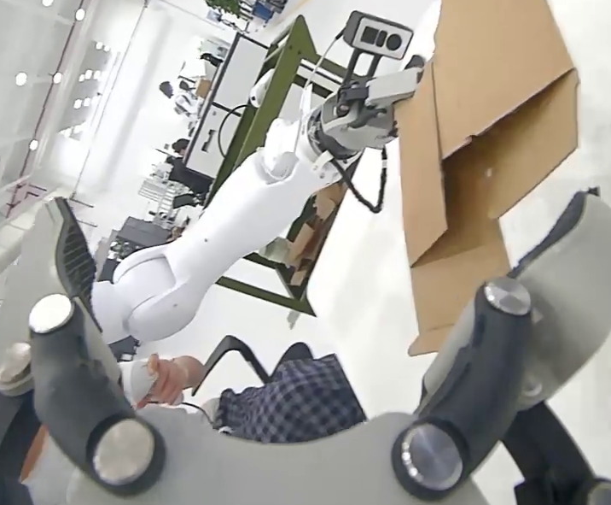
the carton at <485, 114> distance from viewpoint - 0.202 metres
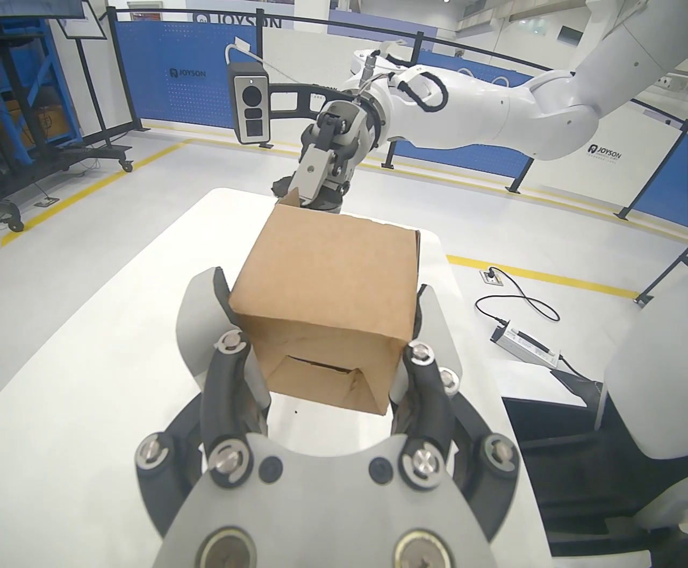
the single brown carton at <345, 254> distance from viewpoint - 0.123 metres
